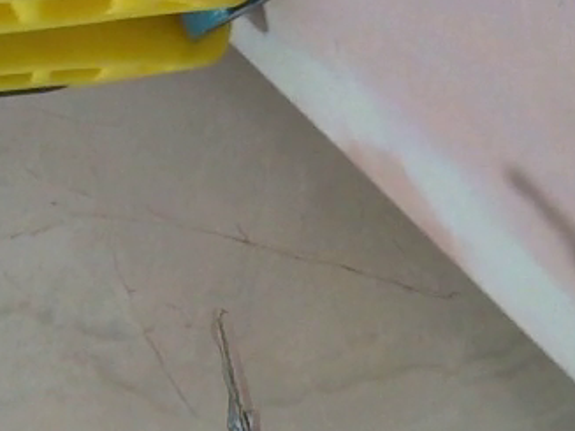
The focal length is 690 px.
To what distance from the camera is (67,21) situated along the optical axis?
9.9 cm

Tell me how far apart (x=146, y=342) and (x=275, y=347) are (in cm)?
4.0

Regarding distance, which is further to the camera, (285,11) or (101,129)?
(101,129)

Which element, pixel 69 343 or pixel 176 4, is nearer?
pixel 176 4

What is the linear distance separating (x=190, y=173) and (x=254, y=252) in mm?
38

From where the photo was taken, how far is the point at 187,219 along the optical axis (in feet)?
0.692

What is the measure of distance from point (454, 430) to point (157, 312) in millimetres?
90

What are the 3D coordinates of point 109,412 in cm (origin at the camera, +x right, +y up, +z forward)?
(-5.1, -5.6, 19.2)

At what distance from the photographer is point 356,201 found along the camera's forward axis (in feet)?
0.635

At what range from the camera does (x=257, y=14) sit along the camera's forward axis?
135mm

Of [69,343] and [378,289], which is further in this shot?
[69,343]

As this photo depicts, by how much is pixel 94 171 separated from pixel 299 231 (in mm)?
81

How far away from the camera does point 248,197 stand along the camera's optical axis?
0.677ft

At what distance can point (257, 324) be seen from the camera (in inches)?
7.39

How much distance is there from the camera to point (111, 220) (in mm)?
221

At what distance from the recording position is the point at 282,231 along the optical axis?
197 millimetres

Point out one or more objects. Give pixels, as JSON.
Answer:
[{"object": "key", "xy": [240, 394]}]

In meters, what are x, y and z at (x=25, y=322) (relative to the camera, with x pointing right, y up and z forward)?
(-0.084, -0.034, 0.216)
